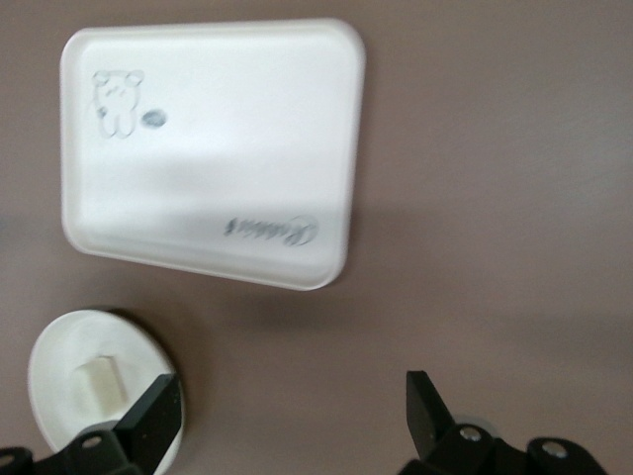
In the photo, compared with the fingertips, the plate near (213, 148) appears higher.
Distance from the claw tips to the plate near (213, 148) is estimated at 245 mm.
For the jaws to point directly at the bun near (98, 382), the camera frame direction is down.
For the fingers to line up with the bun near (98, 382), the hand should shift 218 mm left.
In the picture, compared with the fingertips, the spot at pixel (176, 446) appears lower.
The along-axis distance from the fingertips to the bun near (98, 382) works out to 224 mm.
